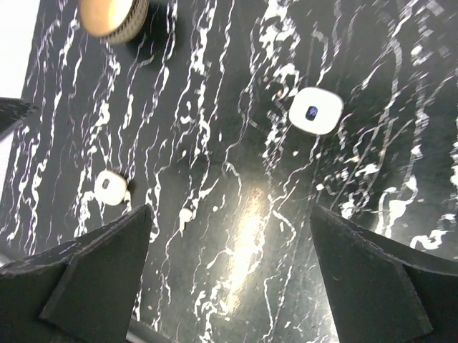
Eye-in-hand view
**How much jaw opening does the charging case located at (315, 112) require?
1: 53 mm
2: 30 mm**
1

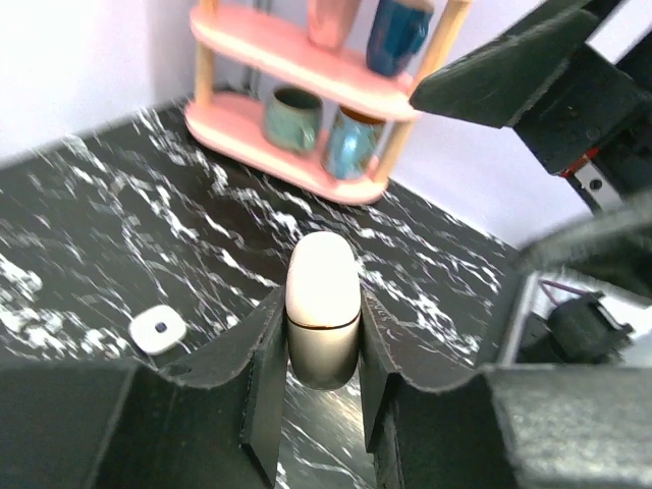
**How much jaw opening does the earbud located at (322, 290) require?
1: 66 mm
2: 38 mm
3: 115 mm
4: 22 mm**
4

